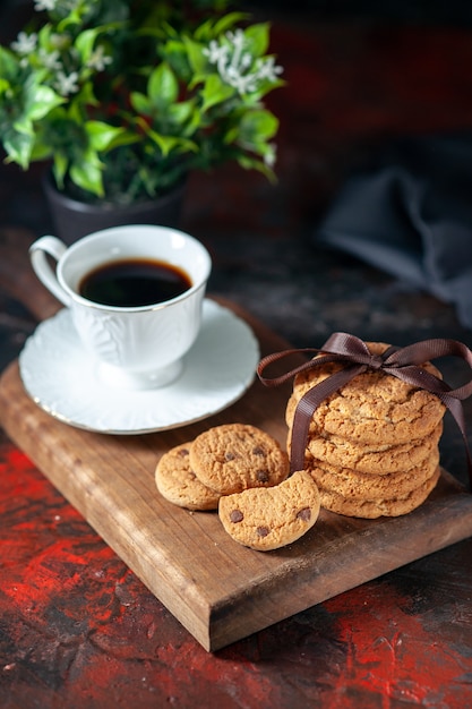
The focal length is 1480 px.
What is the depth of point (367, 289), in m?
0.986
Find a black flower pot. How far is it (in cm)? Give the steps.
Position in the image: (108, 214)
Opposite edges: (51, 214), (180, 211)
Apparent size = √((180 - 51)² + (214 - 211)²) = 129 px
True size ≈ 8.2 cm
Distance = focal length · true size / apparent size = 1480 · 8.2 / 129 = 94.1 cm
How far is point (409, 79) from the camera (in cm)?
118.8
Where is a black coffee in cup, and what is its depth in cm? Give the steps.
Position in the image: (134, 282)
Opposite edges: (78, 287), (190, 280)
Apparent size = √((190 - 78)² + (287 - 280)²) = 112 px
True size ≈ 6.5 cm
Distance = focal length · true size / apparent size = 1480 · 6.5 / 112 = 85.9 cm
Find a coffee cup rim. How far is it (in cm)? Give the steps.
Position in the image: (129, 255)
Opposite edges: (57, 272), (211, 265)
Apparent size = √((211 - 57)² + (272 - 265)²) = 154 px
True size ≈ 8.7 cm
Distance = focal length · true size / apparent size = 1480 · 8.7 / 154 = 83.6 cm
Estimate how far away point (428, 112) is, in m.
1.156
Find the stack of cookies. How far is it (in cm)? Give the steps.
Position in the image: (370, 442)
Opposite edges: (336, 365), (404, 512)
Apparent size = √((404 - 336)² + (512 - 365)²) = 162 px
True size ≈ 8.2 cm
Distance = focal length · true size / apparent size = 1480 · 8.2 / 162 = 74.9 cm
